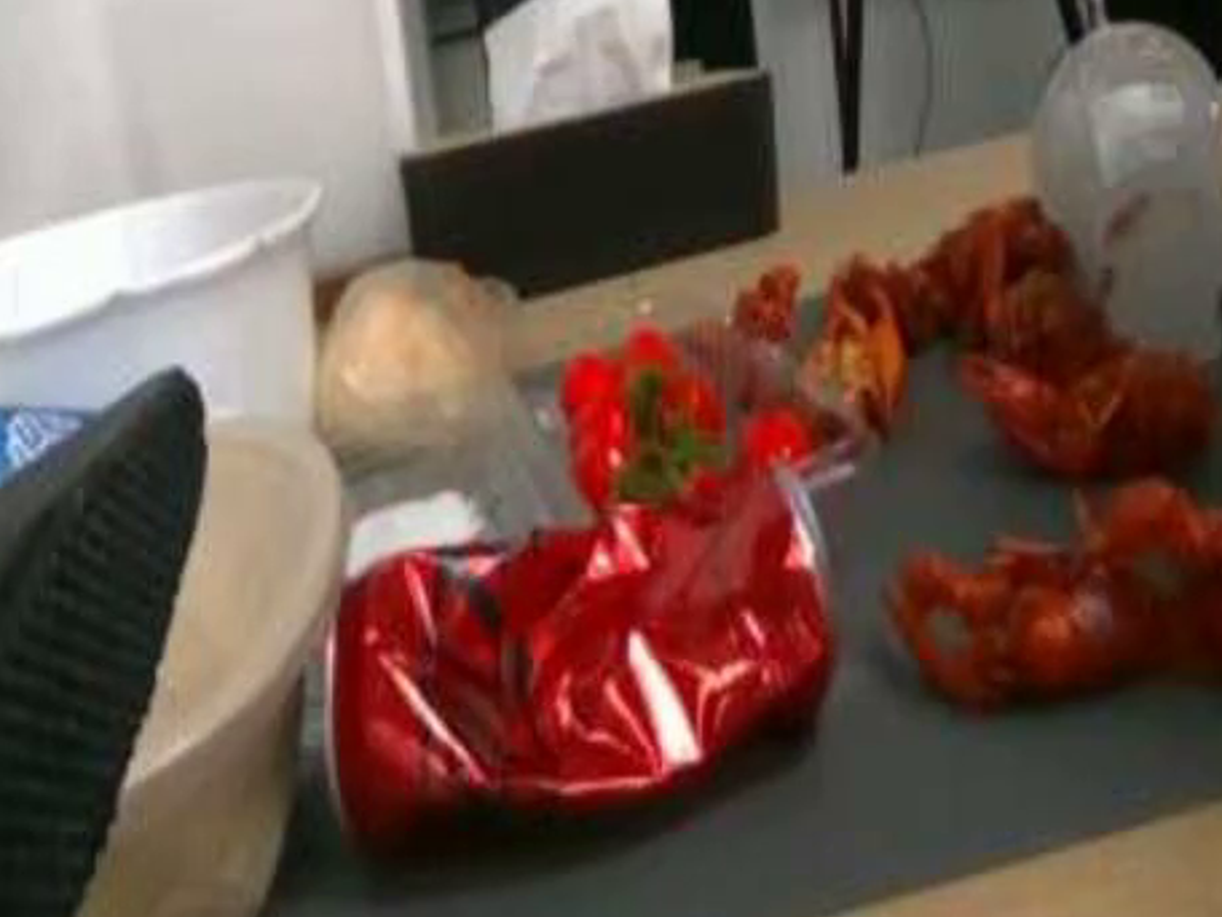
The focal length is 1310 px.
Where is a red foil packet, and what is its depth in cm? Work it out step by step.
Location: (566, 671)
Edges: (330, 723), (826, 609)
Span in the image = √((826 - 330)² + (723 - 609)²) = 509 px
Real span ≈ 12.5 cm
Distance from the camera = focal length · real span / span in the image = 1310 · 12.5 / 509 = 32.2 cm
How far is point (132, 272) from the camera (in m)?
0.676
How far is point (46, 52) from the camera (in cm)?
83.2
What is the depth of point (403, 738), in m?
0.316
